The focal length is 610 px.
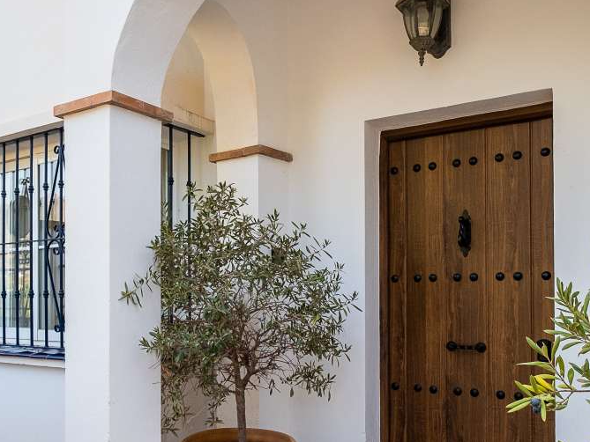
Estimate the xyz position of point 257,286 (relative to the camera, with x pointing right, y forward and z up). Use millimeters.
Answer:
(-185, 2855, -312)

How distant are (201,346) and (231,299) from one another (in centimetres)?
25

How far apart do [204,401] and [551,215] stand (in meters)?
2.22

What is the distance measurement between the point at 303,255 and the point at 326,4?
5.20ft

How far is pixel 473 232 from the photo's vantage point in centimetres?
347

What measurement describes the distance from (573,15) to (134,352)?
8.57 feet

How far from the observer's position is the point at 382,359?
11.9ft

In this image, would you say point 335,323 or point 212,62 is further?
point 212,62

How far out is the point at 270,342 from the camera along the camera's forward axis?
9.46 feet

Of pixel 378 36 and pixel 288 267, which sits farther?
pixel 378 36

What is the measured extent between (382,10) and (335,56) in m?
0.37

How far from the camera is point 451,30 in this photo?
3.40 metres

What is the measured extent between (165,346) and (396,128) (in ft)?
6.30

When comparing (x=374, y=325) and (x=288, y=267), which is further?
(x=374, y=325)

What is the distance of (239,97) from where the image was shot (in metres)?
3.67

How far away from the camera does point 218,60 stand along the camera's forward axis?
12.2 feet

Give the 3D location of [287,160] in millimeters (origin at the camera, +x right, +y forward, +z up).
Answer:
(-54, 3820, 368)

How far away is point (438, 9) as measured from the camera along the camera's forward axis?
3.21 meters

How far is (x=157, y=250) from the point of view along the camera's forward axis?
271 centimetres

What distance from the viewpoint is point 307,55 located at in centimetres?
388

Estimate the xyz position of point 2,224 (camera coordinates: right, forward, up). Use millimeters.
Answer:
(-1999, 4053, -30)
